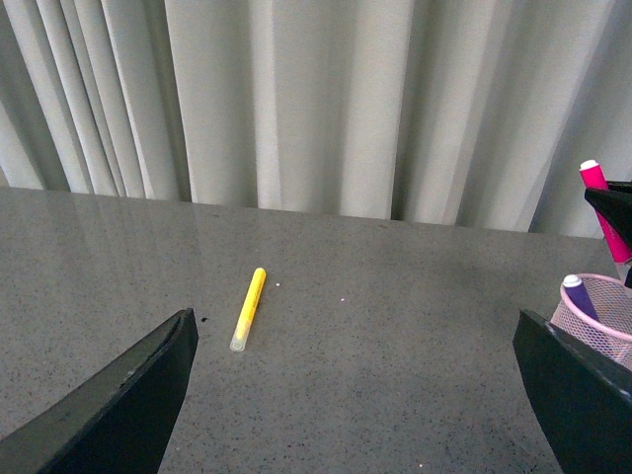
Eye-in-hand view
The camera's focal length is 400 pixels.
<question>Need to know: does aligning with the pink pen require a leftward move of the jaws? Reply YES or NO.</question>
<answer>NO</answer>
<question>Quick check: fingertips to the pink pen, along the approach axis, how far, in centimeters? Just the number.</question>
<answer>22.0</answer>
